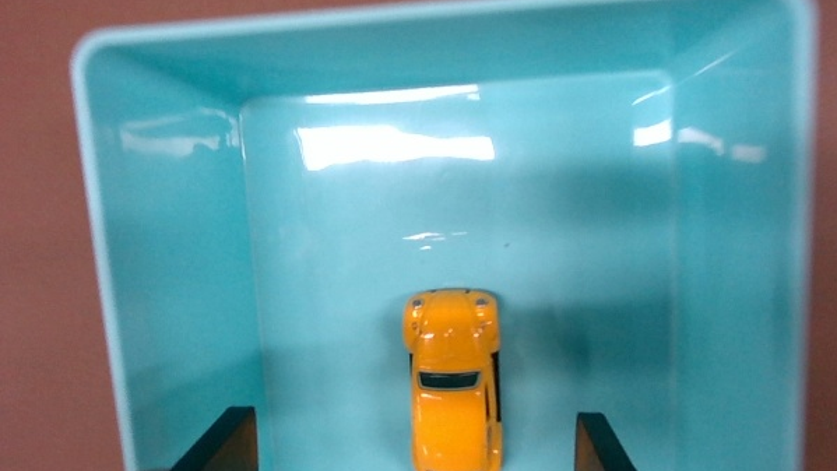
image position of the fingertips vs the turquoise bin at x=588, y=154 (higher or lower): Lower.
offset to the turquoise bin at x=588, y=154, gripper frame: 3 inches to the right, 4 inches up and 4 inches forward.
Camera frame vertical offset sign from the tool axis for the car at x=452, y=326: Up.
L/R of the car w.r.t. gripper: Right.
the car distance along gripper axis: 4 inches.
